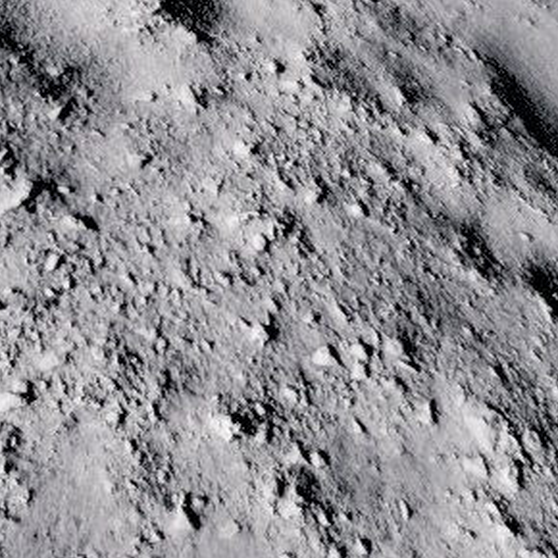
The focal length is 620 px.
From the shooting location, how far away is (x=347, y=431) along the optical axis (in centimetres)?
193

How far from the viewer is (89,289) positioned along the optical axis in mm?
1974

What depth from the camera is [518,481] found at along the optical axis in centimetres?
199

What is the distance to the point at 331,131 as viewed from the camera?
2.82 m

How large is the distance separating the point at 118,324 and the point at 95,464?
0.44 metres

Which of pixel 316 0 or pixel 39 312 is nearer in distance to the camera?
pixel 39 312

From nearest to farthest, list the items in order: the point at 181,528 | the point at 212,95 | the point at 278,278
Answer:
the point at 181,528 → the point at 278,278 → the point at 212,95

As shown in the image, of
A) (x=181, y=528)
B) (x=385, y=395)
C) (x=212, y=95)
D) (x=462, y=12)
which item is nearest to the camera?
(x=181, y=528)

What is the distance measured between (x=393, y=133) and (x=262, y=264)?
1139mm

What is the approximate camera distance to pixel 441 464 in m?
1.95

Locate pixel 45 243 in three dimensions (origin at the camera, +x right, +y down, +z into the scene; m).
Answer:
(-0.76, -0.12, 2.03)

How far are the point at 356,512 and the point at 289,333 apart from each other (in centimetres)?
59

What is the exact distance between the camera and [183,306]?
203 centimetres

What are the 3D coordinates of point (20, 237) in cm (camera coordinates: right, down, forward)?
(-84, -14, 202)

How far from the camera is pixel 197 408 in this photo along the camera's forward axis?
1.84 m

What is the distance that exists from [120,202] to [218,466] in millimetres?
1006

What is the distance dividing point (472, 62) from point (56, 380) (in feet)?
9.72

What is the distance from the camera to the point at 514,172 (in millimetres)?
3018

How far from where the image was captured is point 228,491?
1.72 m

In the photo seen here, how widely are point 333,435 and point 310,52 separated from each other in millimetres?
2077

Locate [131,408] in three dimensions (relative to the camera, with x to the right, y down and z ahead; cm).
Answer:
(-42, 36, 178)

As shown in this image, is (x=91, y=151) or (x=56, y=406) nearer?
(x=56, y=406)
